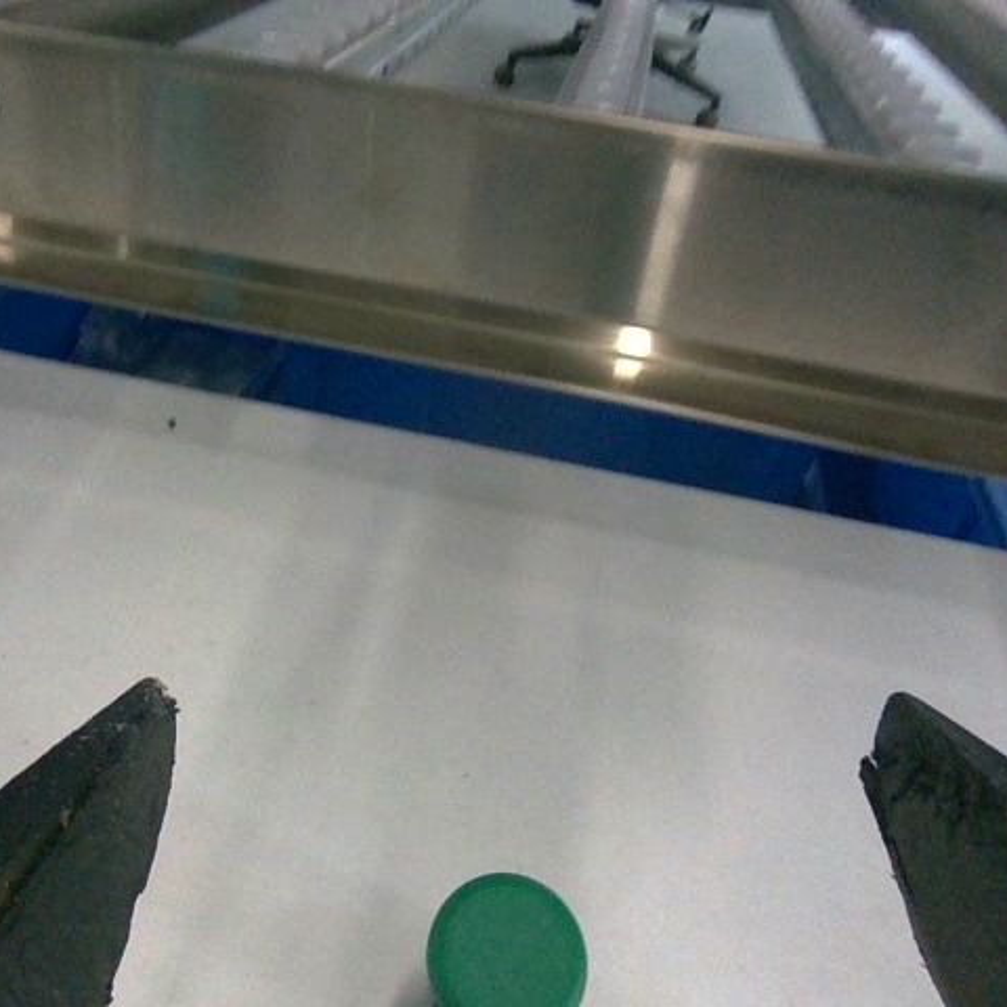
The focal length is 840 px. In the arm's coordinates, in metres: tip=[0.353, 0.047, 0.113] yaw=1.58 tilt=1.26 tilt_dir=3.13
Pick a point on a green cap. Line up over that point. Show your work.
Green cap: pixel (506, 940)
Where the gripper would land: (458, 967)
Error right in the picture ≈ 0.011 m
Error up in the picture ≈ 0.006 m
Picture right, in the arm's axes = (cos(yaw), sin(yaw)) = (cos(1.58), sin(1.58)) = (-0.009, 1.000)
Picture up, in the arm's axes = (-sin(yaw), cos(yaw)) = (-1.000, -0.009)
Move = error right · picture right + error up · picture up = 0.011 · (-0.009, 1.000) + 0.006 · (-1.000, -0.009) = (-0.006, 0.011) m
New position = tip + move = (0.353, 0.047) + (-0.006, 0.011) = (0.347, 0.058) m
Length of the move = √((-0.006)² + 0.011²) = 0.013 m
Already lined up (within 0.02 m)? 0.013 < 0.02, so yes
